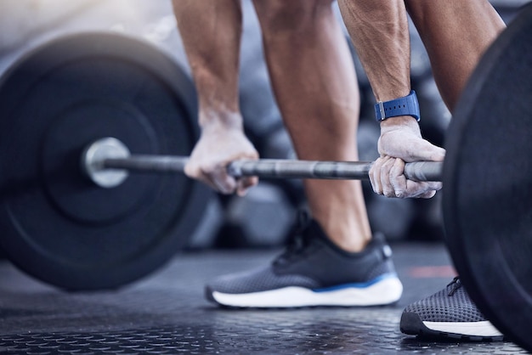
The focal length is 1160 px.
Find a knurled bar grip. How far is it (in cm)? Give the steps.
Location: (276, 168)
Edge pixels: (103, 163), (439, 173)
Size in the image = √((439 − 103)² + (173 − 163)²) = 336 px
True size ≈ 49.6 cm
Distance from the camera = focal length × true size / size in the image = 1160 × 49.6 / 336 = 171.2 cm
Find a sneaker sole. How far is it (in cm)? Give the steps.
Location: (315, 297)
Edge pixels: (206, 297), (402, 292)
Size in the image = √((402 − 206)² + (297 − 292)²) = 196 px
True size ≈ 31.9 cm
Distance from the camera = focal length × true size / size in the image = 1160 × 31.9 / 196 = 188.8 cm
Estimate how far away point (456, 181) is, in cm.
130.1
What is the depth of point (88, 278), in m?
2.078
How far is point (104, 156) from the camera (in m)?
2.108
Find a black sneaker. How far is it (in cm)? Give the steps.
Location: (314, 276)
Edge pixels: (206, 288), (394, 269)
Size in the image = √((394 − 206)² + (288 − 269)²) = 189 px
True size ≈ 31.0 cm
Distance from the camera = focal length × true size / size in the image = 1160 × 31.0 / 189 = 190.3 cm
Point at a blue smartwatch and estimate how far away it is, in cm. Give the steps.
Location: (398, 108)
Edge pixels: (375, 112), (418, 104)
Size in the image = √((418 − 375)² + (112 − 104)²) = 44 px
True size ≈ 5.8 cm
Distance from the camera = focal length × true size / size in the image = 1160 × 5.8 / 44 = 152.9 cm
